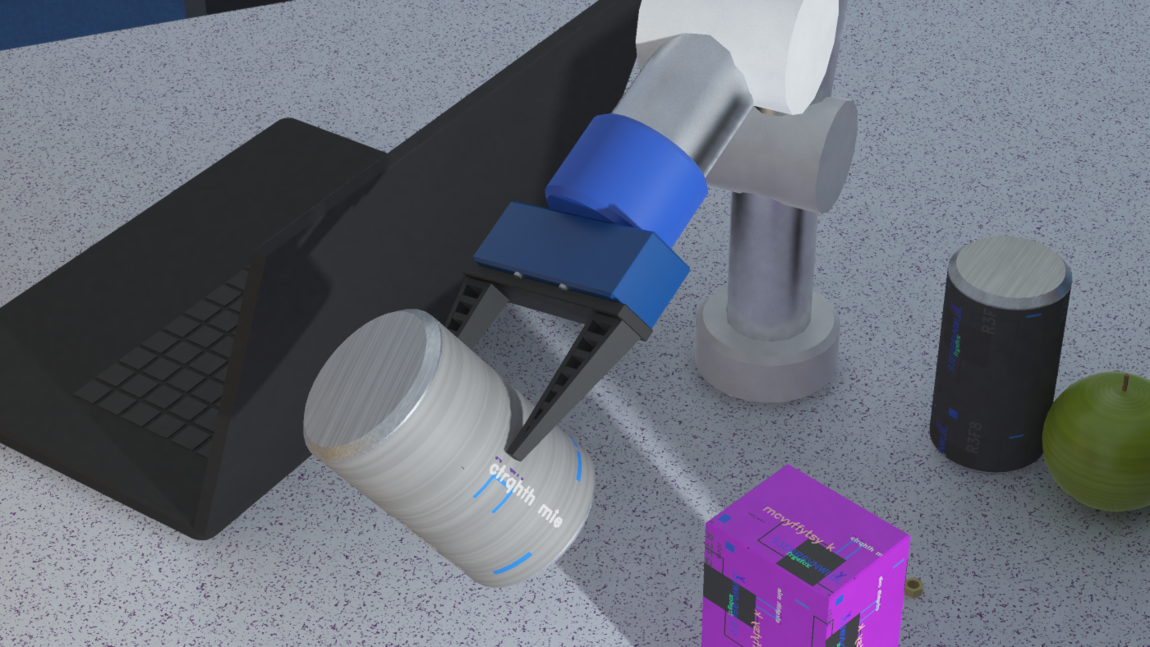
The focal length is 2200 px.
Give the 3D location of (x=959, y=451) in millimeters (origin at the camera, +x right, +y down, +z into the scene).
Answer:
(214, 71, 1222)

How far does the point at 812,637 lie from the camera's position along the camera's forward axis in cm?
98.7

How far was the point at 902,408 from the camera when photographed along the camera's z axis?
1.276 meters

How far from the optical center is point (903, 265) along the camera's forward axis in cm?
139.1

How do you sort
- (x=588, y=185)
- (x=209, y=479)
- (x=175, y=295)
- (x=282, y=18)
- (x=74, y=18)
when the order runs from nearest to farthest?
(x=588, y=185) → (x=209, y=479) → (x=175, y=295) → (x=282, y=18) → (x=74, y=18)

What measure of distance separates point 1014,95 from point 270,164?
1.725 ft

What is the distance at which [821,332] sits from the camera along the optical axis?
127.7 centimetres

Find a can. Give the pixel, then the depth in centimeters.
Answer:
[447,449], 87.5 centimeters

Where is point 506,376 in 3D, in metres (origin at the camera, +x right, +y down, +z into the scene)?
(-0.041, 0.031, 1.303)

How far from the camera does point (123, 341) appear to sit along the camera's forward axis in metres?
1.314

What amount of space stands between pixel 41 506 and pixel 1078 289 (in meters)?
0.640

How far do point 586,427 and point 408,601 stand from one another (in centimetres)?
17.1

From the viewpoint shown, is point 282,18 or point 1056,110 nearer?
point 1056,110

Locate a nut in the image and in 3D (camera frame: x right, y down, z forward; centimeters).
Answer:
(914, 585), at (17.8, 13.7, 115.4)

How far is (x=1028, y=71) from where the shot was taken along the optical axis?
1584 mm

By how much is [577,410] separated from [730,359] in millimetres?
94

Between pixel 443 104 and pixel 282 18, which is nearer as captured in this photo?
pixel 443 104

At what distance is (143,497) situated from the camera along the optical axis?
120.0 centimetres

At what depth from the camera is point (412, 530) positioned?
35.93 inches
